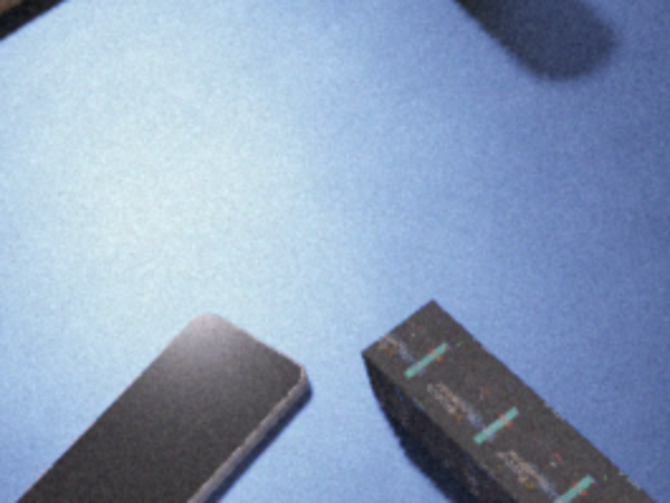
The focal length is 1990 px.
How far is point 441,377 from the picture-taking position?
91.2 centimetres

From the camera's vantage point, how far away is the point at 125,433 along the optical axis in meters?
0.96

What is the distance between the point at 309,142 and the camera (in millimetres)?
1071

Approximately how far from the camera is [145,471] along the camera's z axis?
3.112 feet

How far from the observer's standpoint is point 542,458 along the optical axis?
87.6 centimetres
